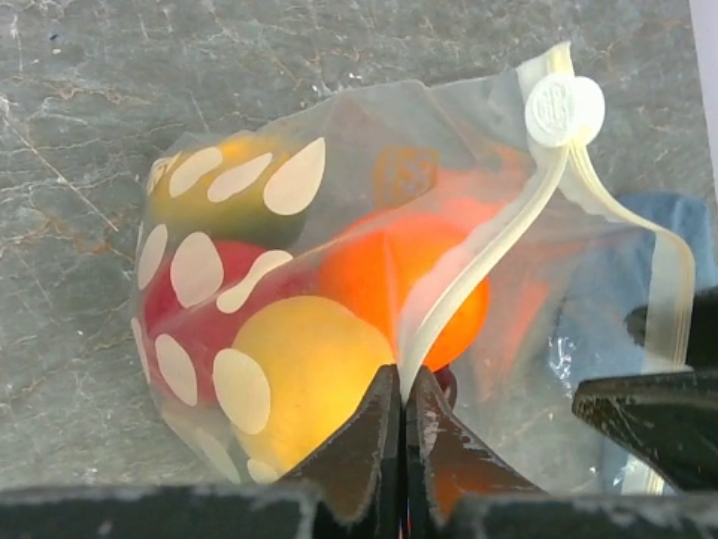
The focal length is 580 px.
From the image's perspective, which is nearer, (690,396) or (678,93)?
(690,396)

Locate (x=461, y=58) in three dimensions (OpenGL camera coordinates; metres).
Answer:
(0.082, 0.166, -0.464)

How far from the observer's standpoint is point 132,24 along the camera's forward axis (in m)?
0.35

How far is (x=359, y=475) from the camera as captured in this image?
0.08 m

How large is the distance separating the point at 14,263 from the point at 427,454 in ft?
0.92

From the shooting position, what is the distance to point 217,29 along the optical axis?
0.37 m

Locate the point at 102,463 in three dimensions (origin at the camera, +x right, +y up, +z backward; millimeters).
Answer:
(-131, -99, -304)

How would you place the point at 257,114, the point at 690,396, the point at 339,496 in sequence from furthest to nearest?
1. the point at 257,114
2. the point at 690,396
3. the point at 339,496

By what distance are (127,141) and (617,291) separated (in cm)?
38.5

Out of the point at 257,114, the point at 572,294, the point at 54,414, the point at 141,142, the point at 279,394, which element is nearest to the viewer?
the point at 279,394

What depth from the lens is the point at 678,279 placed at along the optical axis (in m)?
0.18

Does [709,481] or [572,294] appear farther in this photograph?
[572,294]

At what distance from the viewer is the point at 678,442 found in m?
0.15

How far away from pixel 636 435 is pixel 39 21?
1.126ft

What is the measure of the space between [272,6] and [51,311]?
230mm

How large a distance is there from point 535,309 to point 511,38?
0.760 ft

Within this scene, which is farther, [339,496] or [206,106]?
[206,106]

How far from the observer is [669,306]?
177mm

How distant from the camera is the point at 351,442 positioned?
0.09m

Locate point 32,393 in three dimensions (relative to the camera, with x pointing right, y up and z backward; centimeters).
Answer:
(-15.9, -6.1, -29.5)

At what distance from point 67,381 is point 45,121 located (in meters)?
0.13

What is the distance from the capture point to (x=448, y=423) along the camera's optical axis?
10.3 centimetres

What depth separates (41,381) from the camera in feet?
0.97
